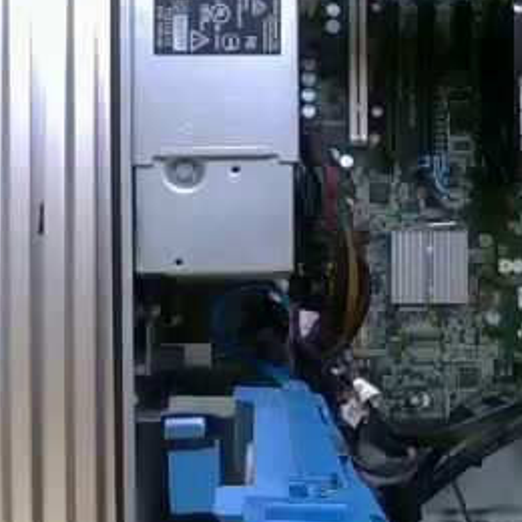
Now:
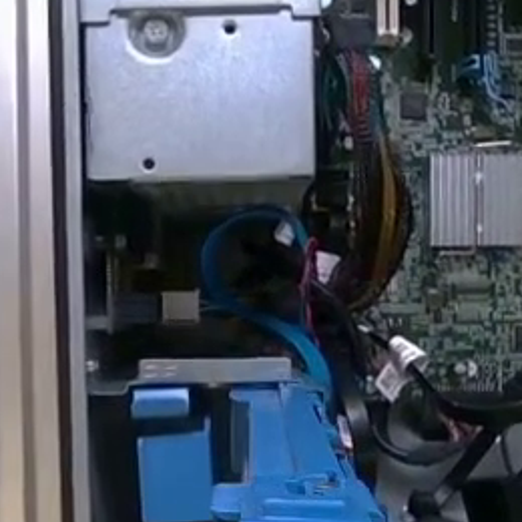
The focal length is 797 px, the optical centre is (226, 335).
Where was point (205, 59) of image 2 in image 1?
[218, 190]
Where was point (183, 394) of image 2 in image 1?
[200, 421]
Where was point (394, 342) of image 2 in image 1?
[355, 382]
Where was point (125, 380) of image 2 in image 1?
[158, 410]
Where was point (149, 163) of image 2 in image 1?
[179, 262]
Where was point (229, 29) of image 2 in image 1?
[235, 170]
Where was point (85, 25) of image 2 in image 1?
[136, 166]
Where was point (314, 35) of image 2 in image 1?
[294, 172]
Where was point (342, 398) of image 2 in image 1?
hidden
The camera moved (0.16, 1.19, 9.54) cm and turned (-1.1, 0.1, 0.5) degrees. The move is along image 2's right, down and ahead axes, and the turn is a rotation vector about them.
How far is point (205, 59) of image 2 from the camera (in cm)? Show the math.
Same point in image 1: (218, 190)
Lens distortion: small
Corrected for the turn = (218, 190) rotated by (1.1, -0.1, -0.5) degrees = (215, 174)
Shift in y = 174 - 59 = 115 px
Pixels from centre = 174 - 335 = -161 px
Depth = (focal length · move down - pixels from centre · move ahead) / shift = (797 · 1.19 - (-161) · 9.54) / 115 = (948.43 - (-1535.94)) / 115 = 2484.37 / 115 = 21.6 cm
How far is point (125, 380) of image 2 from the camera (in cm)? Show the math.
Same point in image 1: (158, 410)
Lens distortion: small
Corrected for the turn = (158, 410) rotated by (1.1, -0.1, -0.5) degrees = (157, 395)
Shift in x = 157 - 125 = 32 px
Pixels from centre = 157 - 226 = -69 px
Depth = (focal length · move right - pixels from centre · move ahead) / shift = (797 · 0.16 - (-69) · 9.54) / 32 = (127.52 - (-658.26)) / 32 = 785.78 / 32 = 24.6 cm
